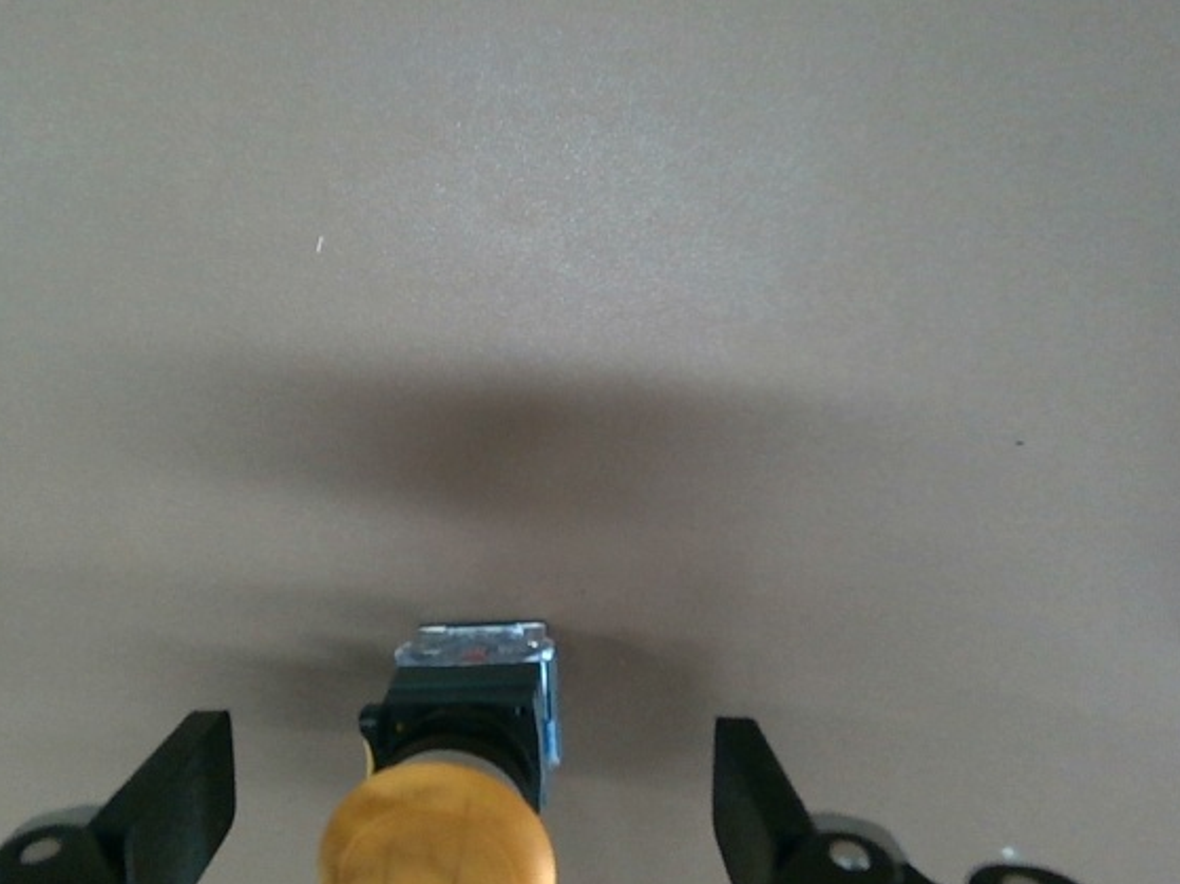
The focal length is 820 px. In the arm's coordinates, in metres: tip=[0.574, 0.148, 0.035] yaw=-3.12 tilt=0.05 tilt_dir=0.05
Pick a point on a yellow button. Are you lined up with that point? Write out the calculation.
Yellow button: at (433, 853)
Spot straight below the gripper: (481, 737)
Offset right in the picture: about -0.004 m
Offset up in the picture: about 0.000 m
Picture right, in the arm's axes = (cos(yaw), sin(yaw)) = (cos(-3.12), sin(-3.12)) = (-1.000, -0.022)
Picture up, in the arm's axes = (-sin(yaw), cos(yaw)) = (0.022, -1.000)
Move = offset right * picture right + offset up * picture up = -0.004 * (-1.000, -0.022) + 0.000 * (0.022, -1.000) = (0.004, 0.000) m
Target = tip + move = (0.574, 0.148) + (0.004, 0.000) = (0.578, 0.148) m
Length of the move = sqrt(0.004^2 + 0.000^2) = 0.004 m
Lined up (within 0.02 m)? 0.004 < 0.02, so yes
